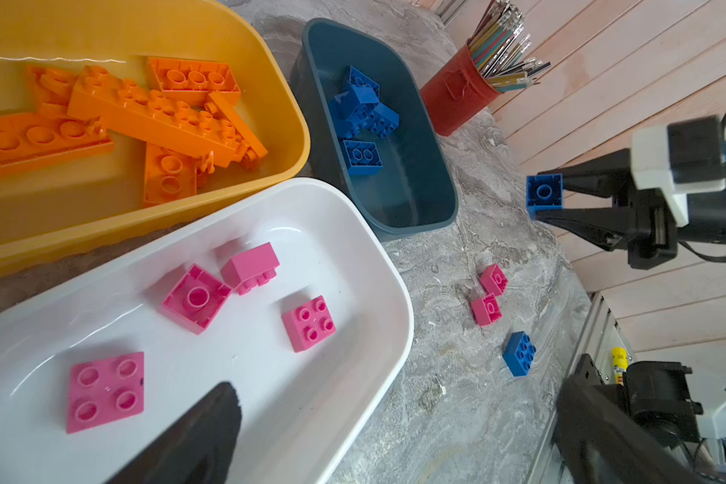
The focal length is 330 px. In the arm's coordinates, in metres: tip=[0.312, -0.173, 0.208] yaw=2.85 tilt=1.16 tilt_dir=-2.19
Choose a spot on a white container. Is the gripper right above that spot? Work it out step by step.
White container: at (308, 396)
Where the gripper would land: (223, 423)
Error right in the picture ≈ 0.059 m
Error up in the picture ≈ 0.018 m
Picture right, in the arm's axes = (cos(yaw), sin(yaw)) = (cos(2.85), sin(2.85)) = (-0.958, 0.287)
Picture up, in the arm's axes = (-sin(yaw), cos(yaw)) = (-0.287, -0.958)
Move = error right × picture right + error up × picture up = 0.059 × (-0.958, 0.287) + 0.018 × (-0.287, -0.958) = (-0.062, 0.000) m
Target = tip + move = (0.312, -0.173) + (-0.062, 0.000) = (0.250, -0.173) m
Distance to move = √((-0.062)² + 0.000²) = 0.062 m
Lined up (within 0.02 m)? 0.062 ≥ 0.02, so no
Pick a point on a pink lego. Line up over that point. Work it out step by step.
Pink lego: at (107, 384)
Where the gripper would land: (223, 423)
Error right in the picture ≈ -0.069 m
Error up in the picture ≈ 0.016 m
Picture right, in the arm's axes = (cos(yaw), sin(yaw)) = (cos(2.85), sin(2.85)) = (-0.958, 0.287)
Picture up, in the arm's axes = (-sin(yaw), cos(yaw)) = (-0.287, -0.958)
Move = error right × picture right + error up × picture up = -0.069 × (-0.958, 0.287) + 0.016 × (-0.287, -0.958) = (0.062, -0.035) m
Target = tip + move = (0.312, -0.173) + (0.062, -0.035) = (0.374, -0.208) m
Distance to move = √(0.062² + (-0.035)²) = 0.071 m
Already lined up (within 0.02 m)? 0.071 ≥ 0.02, so no
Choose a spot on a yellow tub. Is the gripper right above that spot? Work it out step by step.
Yellow tub: at (23, 13)
Where the gripper would land: (223, 423)
Error right in the picture ≈ -0.186 m
Error up in the picture ≈ 0.206 m
Picture right, in the arm's axes = (cos(yaw), sin(yaw)) = (cos(2.85), sin(2.85)) = (-0.958, 0.287)
Picture up, in the arm's axes = (-sin(yaw), cos(yaw)) = (-0.287, -0.958)
Move = error right × picture right + error up × picture up = -0.186 × (-0.958, 0.287) + 0.206 × (-0.287, -0.958) = (0.119, -0.251) m
Target = tip + move = (0.312, -0.173) + (0.119, -0.251) = (0.431, -0.424) m
Distance to move = √(0.119² + (-0.251)²) = 0.278 m
Lined up (within 0.02 m)? 0.278 ≥ 0.02, so no
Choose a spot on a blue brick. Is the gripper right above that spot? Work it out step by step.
Blue brick: at (521, 351)
Where the gripper would land: (223, 423)
Error right in the picture ≈ 0.353 m
Error up in the picture ≈ 0.081 m
Picture right, in the arm's axes = (cos(yaw), sin(yaw)) = (cos(2.85), sin(2.85)) = (-0.958, 0.287)
Picture up, in the arm's axes = (-sin(yaw), cos(yaw)) = (-0.287, -0.958)
Move = error right × picture right + error up × picture up = 0.353 × (-0.958, 0.287) + 0.081 × (-0.287, -0.958) = (-0.361, 0.024) m
Target = tip + move = (0.312, -0.173) + (-0.361, 0.024) = (-0.049, -0.149) m
Distance to move = √((-0.361)² + 0.024²) = 0.362 m
Lined up (within 0.02 m)? 0.362 ≥ 0.02, so no
